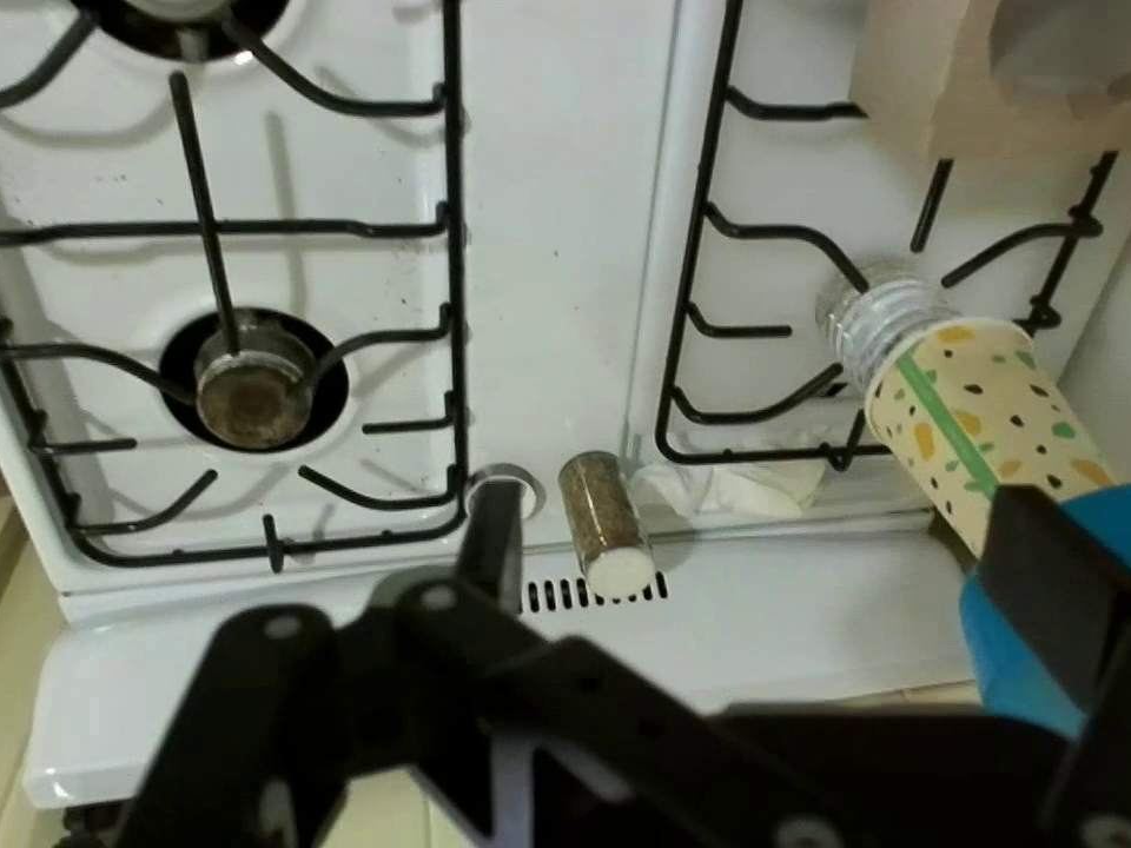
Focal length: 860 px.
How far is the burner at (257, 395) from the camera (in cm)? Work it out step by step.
True span ≈ 8.1 cm
Edge pixels: (244, 310), (266, 451)
Span in the image = √((266 − 244)² + (451 − 310)²) = 143 px
Distance from the camera = focal length × true span ÷ span in the image = 860 × 8.1 ÷ 143 = 48.7 cm
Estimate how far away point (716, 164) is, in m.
0.436
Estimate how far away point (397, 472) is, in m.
0.552
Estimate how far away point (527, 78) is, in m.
0.401
